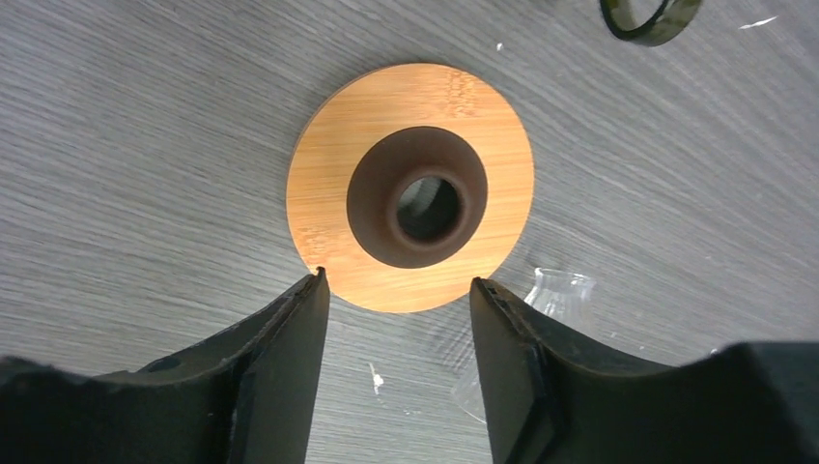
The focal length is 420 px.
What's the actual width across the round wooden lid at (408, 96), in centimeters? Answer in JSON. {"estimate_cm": 11.8}
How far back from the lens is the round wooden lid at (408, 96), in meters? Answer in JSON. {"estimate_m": 0.175}
